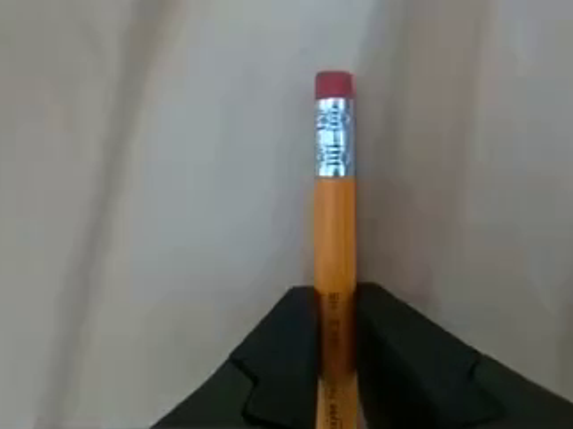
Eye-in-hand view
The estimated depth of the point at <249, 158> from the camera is 9.1 cm.
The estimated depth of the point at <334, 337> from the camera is 8.8 cm.
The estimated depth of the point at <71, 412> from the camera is 9.9 cm.
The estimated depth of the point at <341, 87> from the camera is 8.6 cm.
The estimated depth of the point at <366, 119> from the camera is 8.9 cm.
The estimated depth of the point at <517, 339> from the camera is 8.7 cm.
